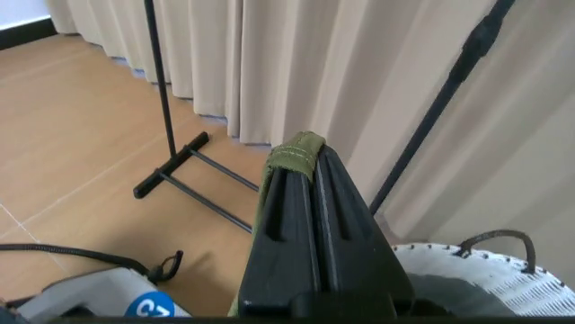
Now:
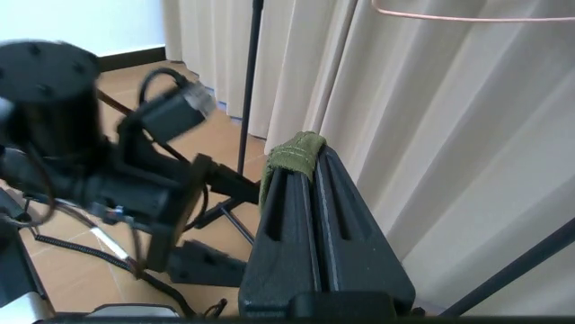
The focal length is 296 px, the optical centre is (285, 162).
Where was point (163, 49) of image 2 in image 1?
[49, 22]
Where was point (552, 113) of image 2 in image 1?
[429, 13]
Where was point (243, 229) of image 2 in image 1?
[186, 188]
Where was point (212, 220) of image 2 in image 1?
[153, 187]
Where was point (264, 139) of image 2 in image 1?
[190, 99]
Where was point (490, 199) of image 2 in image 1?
[398, 105]
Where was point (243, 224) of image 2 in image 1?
[185, 184]
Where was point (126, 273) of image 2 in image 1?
[72, 257]
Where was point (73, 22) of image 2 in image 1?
out of view
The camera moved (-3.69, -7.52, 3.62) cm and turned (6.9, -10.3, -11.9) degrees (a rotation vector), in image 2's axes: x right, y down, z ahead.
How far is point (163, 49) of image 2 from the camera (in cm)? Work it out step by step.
In image 1: (49, 22)
Lens distortion: small
Without the rotation = (49, 22) rotated by (-6.9, 10.3, 11.9) degrees = (159, 42)
Disparity in y = 42 - 49 = -7 px, too small to triangulate
Estimated depth ≈ 190.5 cm
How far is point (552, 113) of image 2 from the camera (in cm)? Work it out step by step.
In image 1: (429, 13)
Lens distortion: small
Without the rotation = (429, 13) rotated by (-6.9, 10.3, 11.9) degrees = (520, 80)
Disparity in y = 80 - 113 = -33 px
Pixels from centre = 80 - 162 = -82 px
Depth = (focal length × move down - pixels from centre × move ahead) / disparity = (296 × (-7.52) - (-82) × 3.62) / (-33) = (-2225.92 - (-296.84)) / (-33) = -1929.08 / (-33) = 58.5 cm
